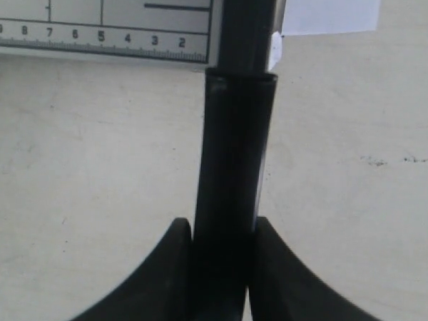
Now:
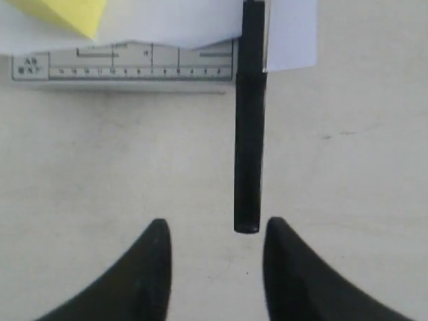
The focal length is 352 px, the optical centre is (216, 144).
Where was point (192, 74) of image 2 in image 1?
[128, 44]
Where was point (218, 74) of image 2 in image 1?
[181, 49]
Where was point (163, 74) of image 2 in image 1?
[72, 40]
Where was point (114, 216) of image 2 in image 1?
[27, 248]
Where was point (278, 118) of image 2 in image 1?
[295, 123]
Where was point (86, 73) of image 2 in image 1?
out of view
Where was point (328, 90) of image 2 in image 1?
[396, 78]
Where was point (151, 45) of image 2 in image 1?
out of view
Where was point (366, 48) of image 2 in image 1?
out of view
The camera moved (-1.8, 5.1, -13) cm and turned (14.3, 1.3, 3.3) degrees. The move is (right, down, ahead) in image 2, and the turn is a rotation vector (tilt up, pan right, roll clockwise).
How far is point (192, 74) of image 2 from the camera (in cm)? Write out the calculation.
Match in image 1: (128, 44)
Lens distortion: small
Without the rotation = (128, 44) rotated by (-14.3, -1.3, -3.3) degrees = (120, 139)
Disparity in x = 120 - 192 = -72 px
Pixels from centre = 120 - 216 = -96 px
Depth = (focal length * move right - pixels from centre * move ahead) / disparity = (352 * (-1.8) - (-96) * (-13)) / (-72) = (-633.6 - 1248) / (-72) = -1881.6 / (-72) = 26.1 cm
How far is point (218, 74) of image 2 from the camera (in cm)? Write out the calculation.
Match in image 1: (181, 49)
Lens distortion: small
Without the rotation = (181, 49) rotated by (-14.3, -1.3, -3.3) degrees = (171, 141)
Disparity in y = 141 - 74 = 67 px
Pixels from centre = 141 - 144 = -3 px
Depth = (focal length * move down - pixels from centre * move ahead) / disparity = (352 * 5.1 - (-3) * (-13)) / 67 = (1795.2 - 39) / 67 = 1756.2 / 67 = 26.2 cm
